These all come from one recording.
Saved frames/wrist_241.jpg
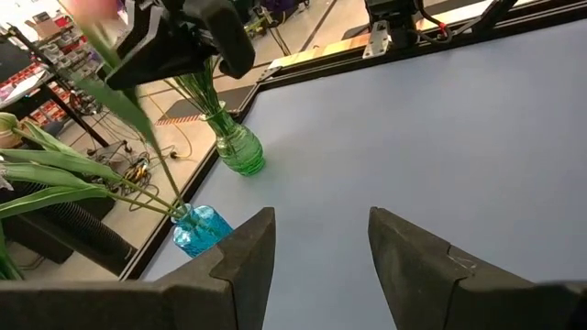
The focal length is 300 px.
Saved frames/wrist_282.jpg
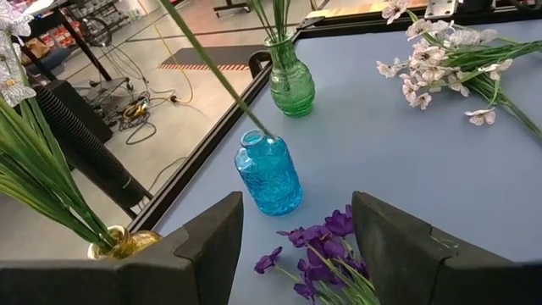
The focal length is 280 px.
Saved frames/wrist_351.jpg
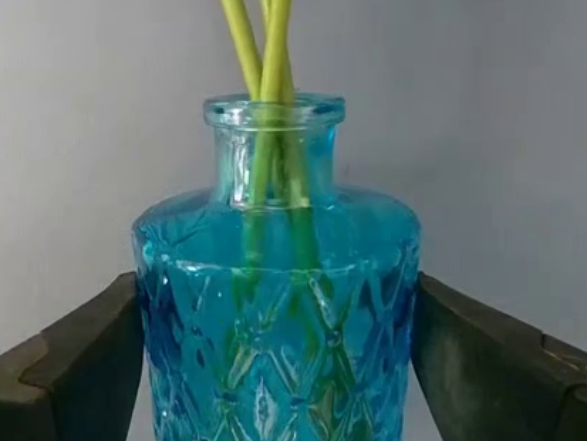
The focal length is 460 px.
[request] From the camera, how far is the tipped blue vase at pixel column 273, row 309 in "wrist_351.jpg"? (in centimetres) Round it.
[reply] Along the camera's viewing axis, the tipped blue vase at pixel column 273, row 309 in "wrist_351.jpg" is 8 cm out.
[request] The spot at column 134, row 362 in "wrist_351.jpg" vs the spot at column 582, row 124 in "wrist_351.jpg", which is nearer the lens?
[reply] Checking the spot at column 134, row 362 in "wrist_351.jpg" against the spot at column 582, row 124 in "wrist_351.jpg", the one with less depth is the spot at column 134, row 362 in "wrist_351.jpg".
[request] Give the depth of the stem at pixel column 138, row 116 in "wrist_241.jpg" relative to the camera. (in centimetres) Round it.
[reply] The z-distance from the camera to the stem at pixel column 138, row 116 in "wrist_241.jpg" is 27 cm.
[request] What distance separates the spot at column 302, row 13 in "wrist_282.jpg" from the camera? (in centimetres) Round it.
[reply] From the lens, the spot at column 302, row 13 in "wrist_282.jpg" is about 316 cm away.
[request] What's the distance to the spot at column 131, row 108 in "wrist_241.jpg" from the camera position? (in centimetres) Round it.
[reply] The estimated depth of the spot at column 131, row 108 in "wrist_241.jpg" from the camera is 26 cm.
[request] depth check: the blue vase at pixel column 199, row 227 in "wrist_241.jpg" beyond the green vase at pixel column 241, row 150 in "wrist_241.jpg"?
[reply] No
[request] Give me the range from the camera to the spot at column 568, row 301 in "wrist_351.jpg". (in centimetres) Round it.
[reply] The camera sees the spot at column 568, row 301 in "wrist_351.jpg" at a depth of 15 cm.
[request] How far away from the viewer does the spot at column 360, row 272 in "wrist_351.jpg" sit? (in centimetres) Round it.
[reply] Measured from the camera, the spot at column 360, row 272 in "wrist_351.jpg" is 8 cm away.
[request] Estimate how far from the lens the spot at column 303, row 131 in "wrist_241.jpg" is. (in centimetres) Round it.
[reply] The camera sees the spot at column 303, row 131 in "wrist_241.jpg" at a depth of 57 cm.
